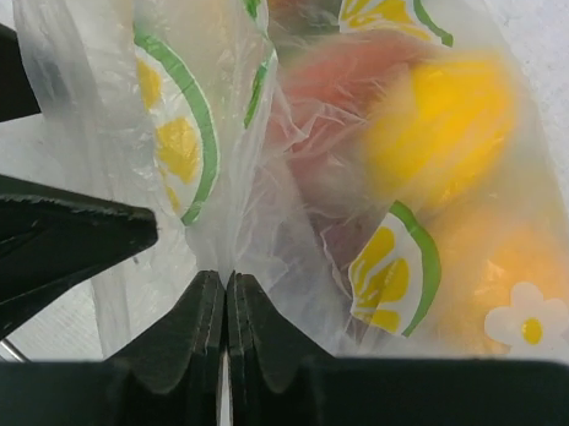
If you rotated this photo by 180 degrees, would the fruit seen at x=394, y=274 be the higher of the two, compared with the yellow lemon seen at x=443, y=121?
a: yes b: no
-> a: yes
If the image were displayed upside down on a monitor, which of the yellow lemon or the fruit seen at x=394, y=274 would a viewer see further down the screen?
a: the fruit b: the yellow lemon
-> b: the yellow lemon
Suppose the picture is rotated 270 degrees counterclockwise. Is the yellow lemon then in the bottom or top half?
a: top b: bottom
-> b: bottom
